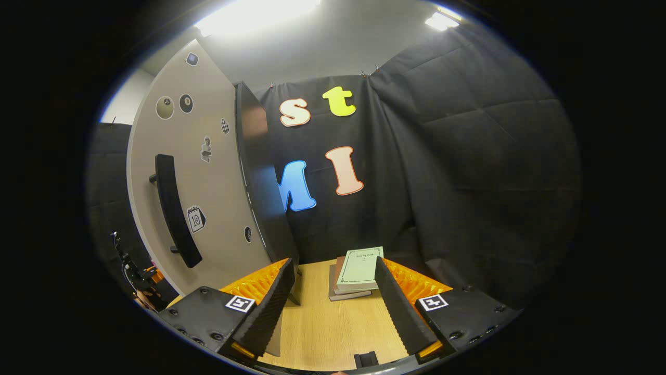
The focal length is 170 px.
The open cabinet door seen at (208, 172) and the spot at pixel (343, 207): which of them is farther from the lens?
Looks like the spot at pixel (343, 207).
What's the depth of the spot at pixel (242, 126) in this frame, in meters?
About 0.366 m.
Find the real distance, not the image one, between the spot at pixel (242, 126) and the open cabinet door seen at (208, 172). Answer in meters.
Best guess: 0.204 m.
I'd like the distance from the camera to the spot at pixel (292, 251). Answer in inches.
The spot at pixel (292, 251) sits about 23.5 in away.
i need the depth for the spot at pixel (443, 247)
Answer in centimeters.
Estimated at 57.2 cm.
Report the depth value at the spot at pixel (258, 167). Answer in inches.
Its depth is about 18.0 in.
